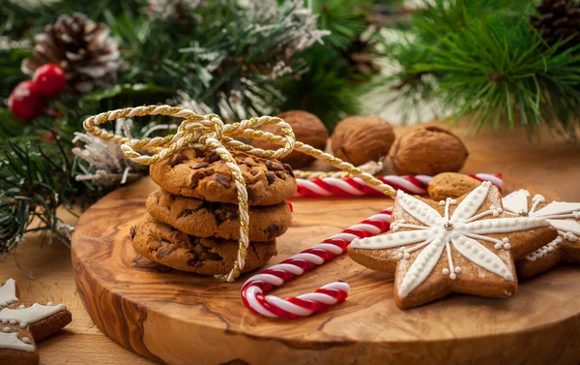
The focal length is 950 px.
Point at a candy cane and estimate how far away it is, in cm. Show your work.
Location: (364, 189)
Edge pixels: (297, 189), (500, 179)
Span in the image = √((500 − 297)² + (189 − 179)²) = 203 px
True span ≈ 10.0 cm
Distance = focal length × true span / span in the image = 950 × 10.0 / 203 = 46.8 cm
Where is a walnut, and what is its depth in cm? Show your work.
Location: (427, 152)
Edge pixels: (389, 155), (466, 149)
Span in the image = √((466 − 389)² + (155 − 149)²) = 77 px
True span ≈ 3.9 cm
Distance = focal length × true span / span in the image = 950 × 3.9 / 77 = 48.1 cm
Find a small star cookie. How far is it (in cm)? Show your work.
Location: (452, 246)
Edge pixels: (352, 258), (557, 232)
Span in the image = √((557 − 352)² + (258 − 232)²) = 207 px
True span ≈ 8.0 cm
Distance = focal length × true span / span in the image = 950 × 8.0 / 207 = 36.7 cm
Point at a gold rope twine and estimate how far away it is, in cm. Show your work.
Location: (222, 146)
Edge pixels: (86, 120), (393, 193)
Span in the image = √((393 − 86)² + (193 − 120)²) = 316 px
True span ≈ 13.0 cm
Distance = focal length × true span / span in the image = 950 × 13.0 / 316 = 39.1 cm
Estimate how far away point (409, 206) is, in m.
0.39
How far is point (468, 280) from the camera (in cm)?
35.5
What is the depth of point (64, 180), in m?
0.46
